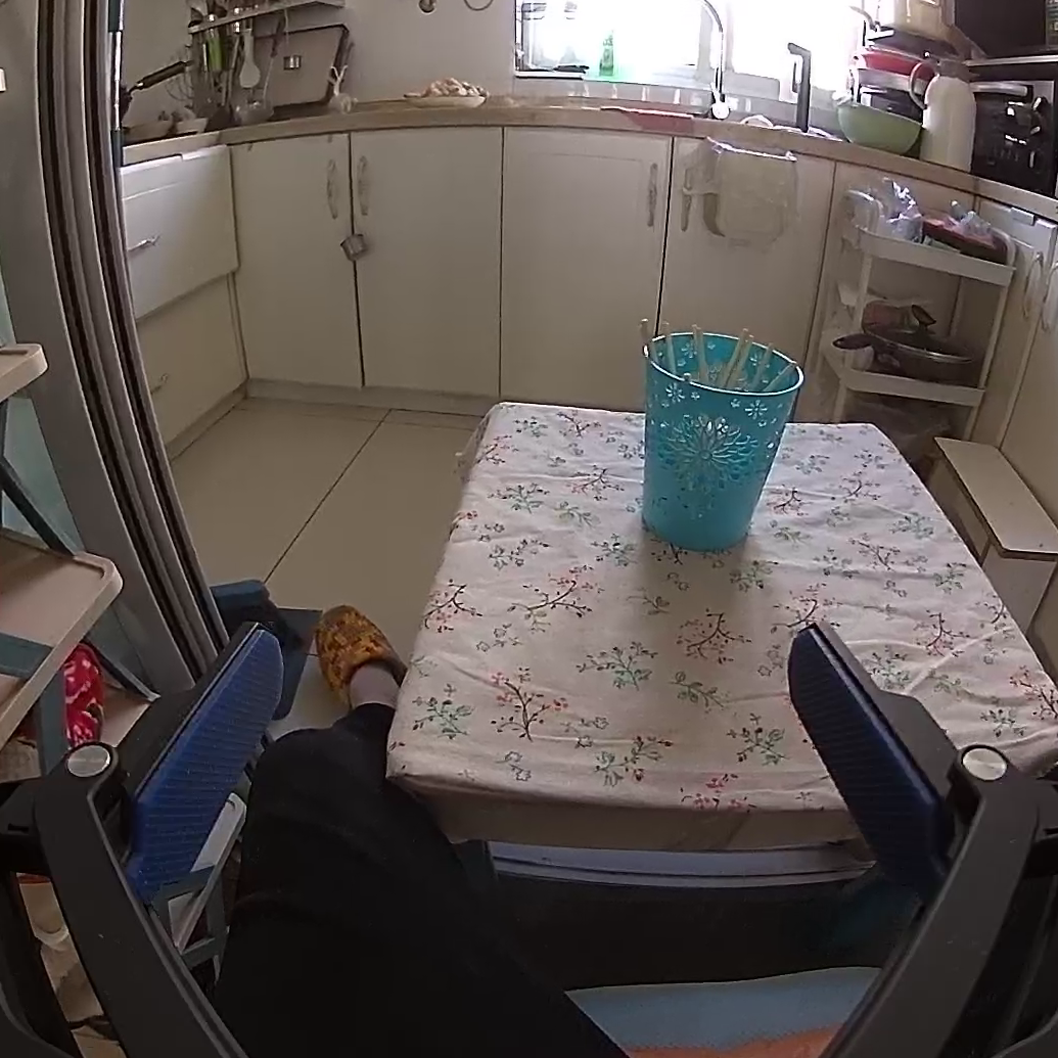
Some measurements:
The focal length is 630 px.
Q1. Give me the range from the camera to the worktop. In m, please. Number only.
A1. 0.394

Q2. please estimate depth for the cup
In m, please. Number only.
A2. 0.475

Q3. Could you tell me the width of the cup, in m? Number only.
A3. 0.115

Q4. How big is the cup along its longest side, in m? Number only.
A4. 0.195

